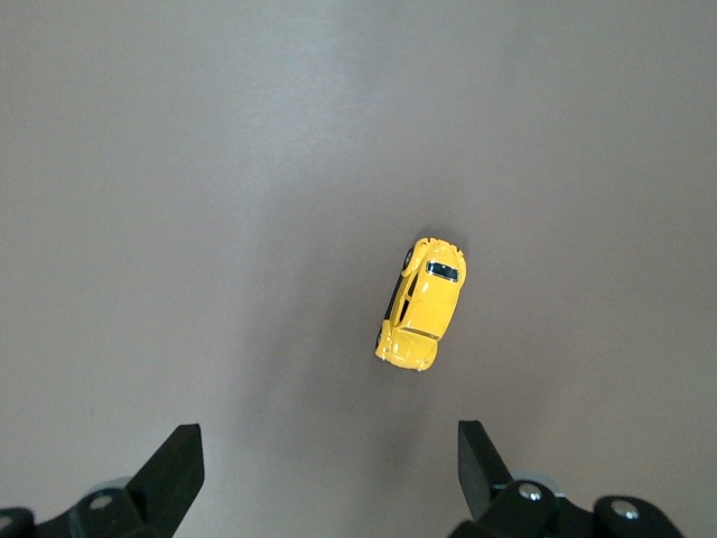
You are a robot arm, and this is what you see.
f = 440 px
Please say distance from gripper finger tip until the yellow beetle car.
17.4 centimetres

